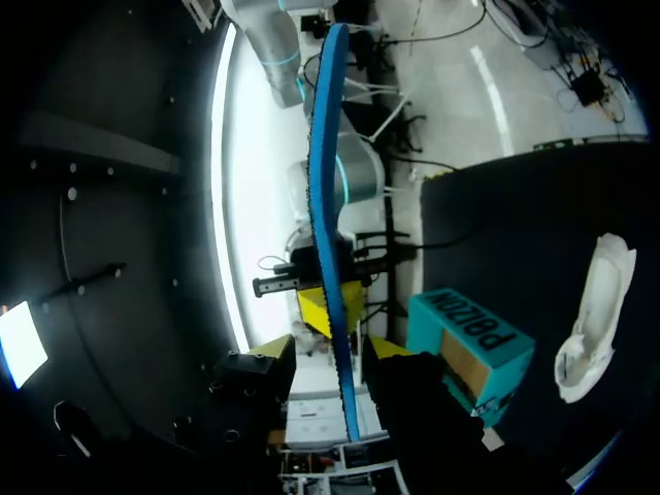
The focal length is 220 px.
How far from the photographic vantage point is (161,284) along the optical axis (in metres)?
2.231

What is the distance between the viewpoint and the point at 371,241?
308.3cm

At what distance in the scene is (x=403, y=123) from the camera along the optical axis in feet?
6.747

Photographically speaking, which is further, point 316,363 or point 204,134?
point 316,363

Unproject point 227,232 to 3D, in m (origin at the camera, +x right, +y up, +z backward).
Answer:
(-1.538, 0.313, -2.937)

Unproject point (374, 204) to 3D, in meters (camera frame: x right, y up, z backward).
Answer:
(0.619, 0.710, -3.054)

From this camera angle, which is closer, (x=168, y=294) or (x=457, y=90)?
(x=457, y=90)

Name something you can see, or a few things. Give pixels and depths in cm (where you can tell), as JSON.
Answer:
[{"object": "shoe", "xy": [593, 310]}, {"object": "teal shoebox", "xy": [469, 345], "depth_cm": 35.1}]

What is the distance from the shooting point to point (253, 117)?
259.3cm

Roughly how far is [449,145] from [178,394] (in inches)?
169.19

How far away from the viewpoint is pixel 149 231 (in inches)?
80.32

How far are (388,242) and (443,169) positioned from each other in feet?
5.135

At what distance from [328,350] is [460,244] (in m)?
3.278

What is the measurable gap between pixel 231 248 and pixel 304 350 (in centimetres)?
204.9

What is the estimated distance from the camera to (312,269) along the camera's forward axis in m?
0.217

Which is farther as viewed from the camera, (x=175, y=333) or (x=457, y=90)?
(x=175, y=333)

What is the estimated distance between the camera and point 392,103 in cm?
236.1

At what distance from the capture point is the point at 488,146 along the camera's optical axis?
3.536 feet
